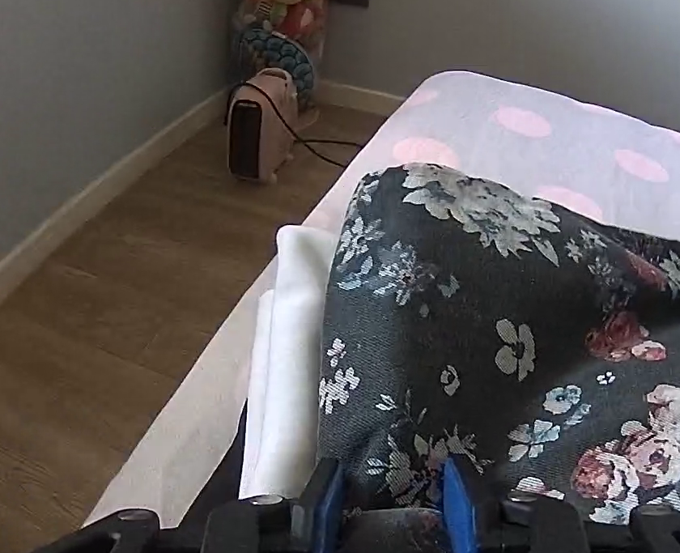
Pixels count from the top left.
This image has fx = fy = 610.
Input: The bed at x=678, y=156 is how far from the spot at x=0, y=327?
Output: Looks like 116.9 cm.
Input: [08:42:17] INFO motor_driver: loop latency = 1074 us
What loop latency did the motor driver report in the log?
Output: The motor driver reported a loop latency of 1074 us.
Input: How much is the distance from the small pink heater at x=261, y=125 to the spot at x=125, y=137?
Output: Close to 32.8 cm.
Input: What depth does the camera see the bed at x=678, y=156 at?
Output: 68.0 cm from the camera.
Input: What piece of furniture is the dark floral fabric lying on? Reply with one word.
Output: Bed
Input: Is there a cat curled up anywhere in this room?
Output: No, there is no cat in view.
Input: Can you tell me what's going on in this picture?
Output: A gripper with blue-lined jaws is at a dark flower-patterned cloth, with folded white fabric beside it, on a surface with a pink-spotted cover, while a small pink appliance with a black cord stands on the wood-look floor behind.
